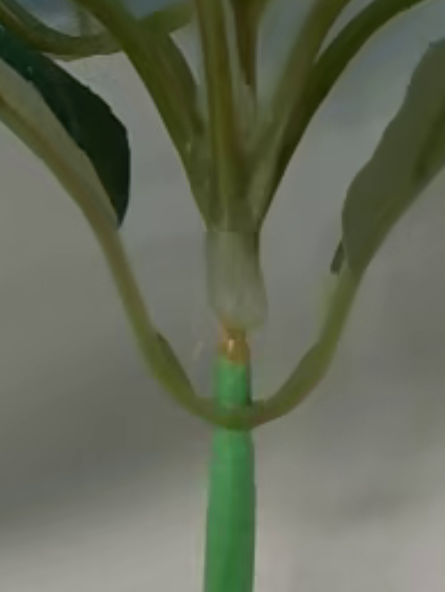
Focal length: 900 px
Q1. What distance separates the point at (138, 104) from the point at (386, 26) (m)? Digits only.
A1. 0.035

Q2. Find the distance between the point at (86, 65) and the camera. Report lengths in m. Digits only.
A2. 0.125

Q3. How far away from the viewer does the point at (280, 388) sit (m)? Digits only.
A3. 0.114

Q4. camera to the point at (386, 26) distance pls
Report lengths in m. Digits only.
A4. 0.123

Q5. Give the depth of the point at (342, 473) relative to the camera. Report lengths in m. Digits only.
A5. 0.112

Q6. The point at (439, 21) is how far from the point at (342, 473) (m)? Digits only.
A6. 0.062

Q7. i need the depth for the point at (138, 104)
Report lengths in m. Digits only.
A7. 0.123

